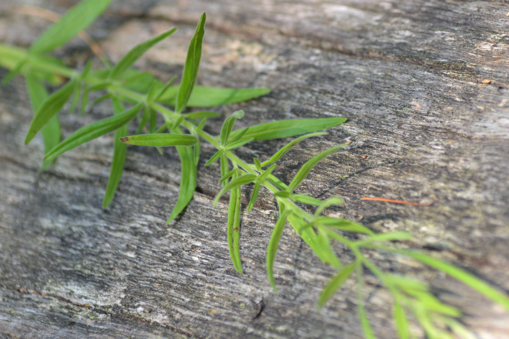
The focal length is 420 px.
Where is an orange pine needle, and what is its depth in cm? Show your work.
Position in the image: (395, 201)
Edge pixels: (361, 198), (432, 204)
Size in the image = sqrt((432 - 361)**2 + (204 - 198)**2) = 71 px
Actual size ~ 2.3 cm
Distance = focal length * actual size / size in the image = 420 * 2.3 / 71 = 13.6 cm
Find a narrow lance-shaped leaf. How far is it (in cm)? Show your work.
Position in the image: (289, 128)
Edge pixels: (231, 135), (345, 120)
Size in the image = sqrt((345 - 231)**2 + (135 - 120)**2) = 115 px
Actual size ~ 4.3 cm
Distance = focal length * actual size / size in the image = 420 * 4.3 / 115 = 15.7 cm
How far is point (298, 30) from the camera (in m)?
0.201
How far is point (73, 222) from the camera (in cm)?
16.7
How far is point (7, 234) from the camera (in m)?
0.169
